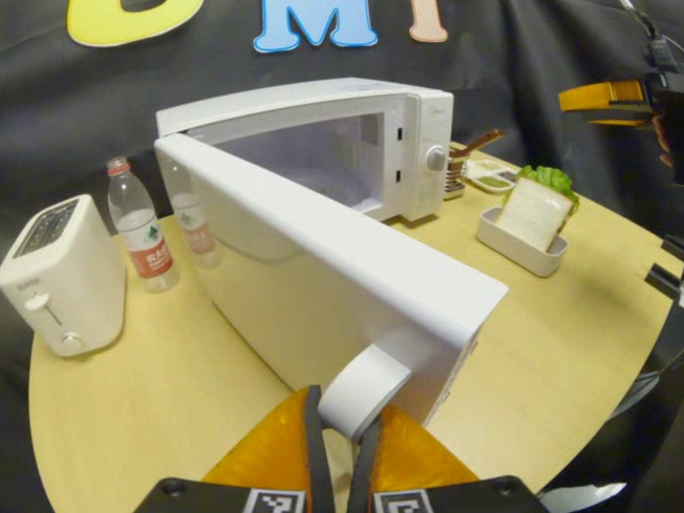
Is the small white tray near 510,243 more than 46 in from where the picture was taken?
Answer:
no
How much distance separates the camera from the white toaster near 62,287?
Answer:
30.5 cm
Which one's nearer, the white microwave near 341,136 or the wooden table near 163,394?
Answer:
the wooden table
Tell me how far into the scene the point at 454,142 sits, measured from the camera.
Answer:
105.4 cm
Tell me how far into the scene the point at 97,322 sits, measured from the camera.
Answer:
36.2 cm
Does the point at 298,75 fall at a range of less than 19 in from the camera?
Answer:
no
